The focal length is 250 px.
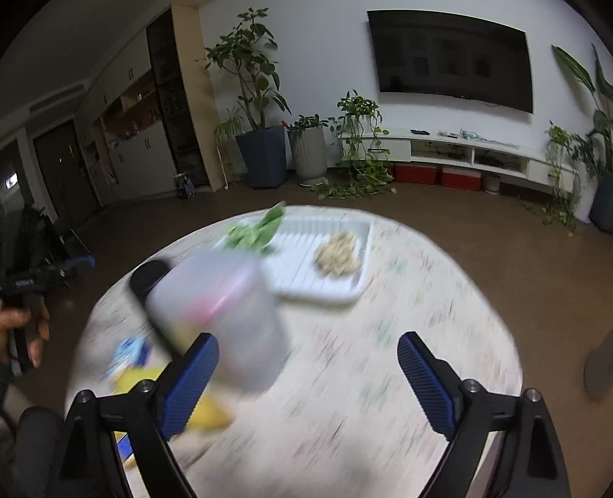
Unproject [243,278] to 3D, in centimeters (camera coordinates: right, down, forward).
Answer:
(-5.0, 2.3, 19.2)

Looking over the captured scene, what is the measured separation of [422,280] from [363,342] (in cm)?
13.3

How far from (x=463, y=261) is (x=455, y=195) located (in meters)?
0.805

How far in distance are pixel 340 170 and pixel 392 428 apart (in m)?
2.046

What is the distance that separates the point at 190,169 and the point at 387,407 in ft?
9.297

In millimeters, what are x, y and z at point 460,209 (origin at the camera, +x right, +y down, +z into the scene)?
(991, -272, 1370)

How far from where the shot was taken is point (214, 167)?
2.369 metres

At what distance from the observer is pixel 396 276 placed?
33.5 cm

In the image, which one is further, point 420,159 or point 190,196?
point 190,196

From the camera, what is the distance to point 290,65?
1696mm

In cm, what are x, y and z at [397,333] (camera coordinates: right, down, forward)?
(10.4, 9.4, 25.7)

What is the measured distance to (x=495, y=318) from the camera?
0.774ft

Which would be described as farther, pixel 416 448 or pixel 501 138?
pixel 501 138

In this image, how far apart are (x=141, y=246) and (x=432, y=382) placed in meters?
2.206

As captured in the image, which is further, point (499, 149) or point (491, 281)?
point (499, 149)

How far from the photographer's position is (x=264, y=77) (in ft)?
5.717

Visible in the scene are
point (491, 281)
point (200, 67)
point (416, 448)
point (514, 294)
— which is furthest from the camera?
point (200, 67)

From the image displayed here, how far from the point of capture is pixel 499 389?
16.0cm

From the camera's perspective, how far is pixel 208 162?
2304mm

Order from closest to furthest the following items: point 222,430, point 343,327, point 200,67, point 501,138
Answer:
point 222,430
point 343,327
point 501,138
point 200,67

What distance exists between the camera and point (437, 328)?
0.249 m

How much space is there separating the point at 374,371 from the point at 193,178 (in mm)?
2783

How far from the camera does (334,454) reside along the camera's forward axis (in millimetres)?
157
